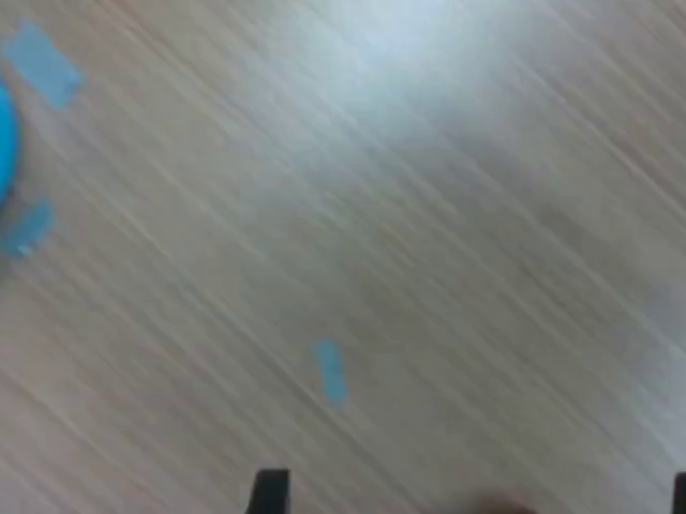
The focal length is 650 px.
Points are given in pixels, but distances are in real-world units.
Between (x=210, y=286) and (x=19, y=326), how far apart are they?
0.074 m

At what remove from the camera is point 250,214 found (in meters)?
0.244

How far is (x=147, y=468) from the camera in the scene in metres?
0.249

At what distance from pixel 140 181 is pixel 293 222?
59 millimetres

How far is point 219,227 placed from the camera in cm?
24.4

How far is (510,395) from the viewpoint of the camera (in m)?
0.240

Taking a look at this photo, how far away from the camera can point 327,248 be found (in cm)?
24.2

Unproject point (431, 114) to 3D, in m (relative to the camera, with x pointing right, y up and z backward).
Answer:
(0.032, 0.053, -0.238)

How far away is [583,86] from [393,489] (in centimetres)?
16.2

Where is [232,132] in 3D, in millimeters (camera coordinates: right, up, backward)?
(-41, 47, -243)

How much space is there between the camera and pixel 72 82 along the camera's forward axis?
246 mm

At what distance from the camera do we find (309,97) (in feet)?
0.790

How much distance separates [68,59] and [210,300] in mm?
104

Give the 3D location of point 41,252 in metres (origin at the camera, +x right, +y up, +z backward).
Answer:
(-0.113, 0.003, -0.249)

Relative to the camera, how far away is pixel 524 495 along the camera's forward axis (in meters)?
0.242

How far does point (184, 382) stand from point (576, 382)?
0.472 feet

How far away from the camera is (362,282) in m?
0.242
